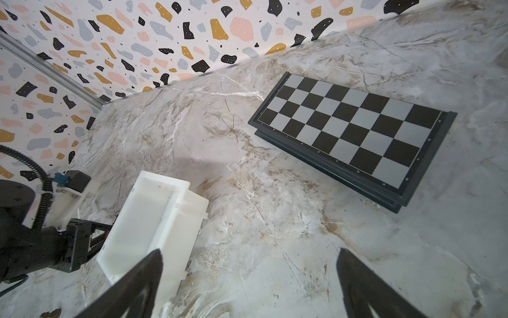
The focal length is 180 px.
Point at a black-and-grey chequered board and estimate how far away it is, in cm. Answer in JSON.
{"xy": [371, 130], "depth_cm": 23.8}
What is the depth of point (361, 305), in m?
0.081
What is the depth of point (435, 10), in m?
0.319
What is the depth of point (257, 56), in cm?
49.7
